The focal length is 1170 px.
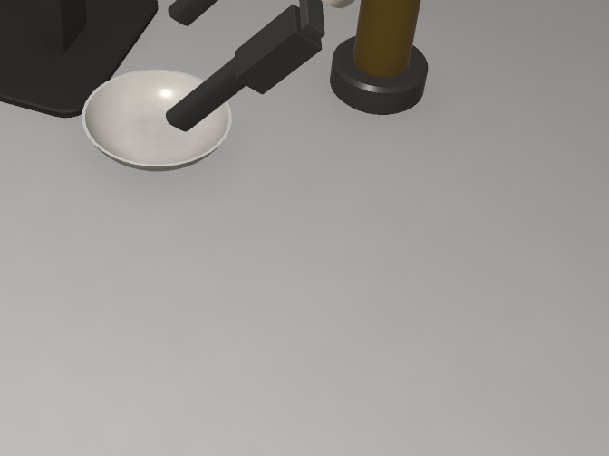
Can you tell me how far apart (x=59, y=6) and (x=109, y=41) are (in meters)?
0.08

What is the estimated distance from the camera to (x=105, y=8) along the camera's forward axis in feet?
4.05

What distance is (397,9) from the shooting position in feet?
3.60

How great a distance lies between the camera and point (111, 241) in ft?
3.33

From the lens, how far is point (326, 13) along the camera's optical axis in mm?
1281

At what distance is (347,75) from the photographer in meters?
1.15

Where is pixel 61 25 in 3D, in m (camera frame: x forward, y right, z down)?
(1.151, -0.241, -0.201)

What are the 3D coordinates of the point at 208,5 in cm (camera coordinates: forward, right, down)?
(73.1, -6.0, -14.0)

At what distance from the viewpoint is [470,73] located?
122.6 centimetres

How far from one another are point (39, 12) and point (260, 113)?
0.24m

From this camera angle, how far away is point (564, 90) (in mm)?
1220

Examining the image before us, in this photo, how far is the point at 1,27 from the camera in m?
1.20

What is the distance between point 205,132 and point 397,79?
7.81 inches

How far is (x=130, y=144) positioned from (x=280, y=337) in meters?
0.26

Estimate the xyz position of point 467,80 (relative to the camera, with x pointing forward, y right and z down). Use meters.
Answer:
(1.218, 0.169, -0.154)

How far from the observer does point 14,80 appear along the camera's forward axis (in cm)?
114.1
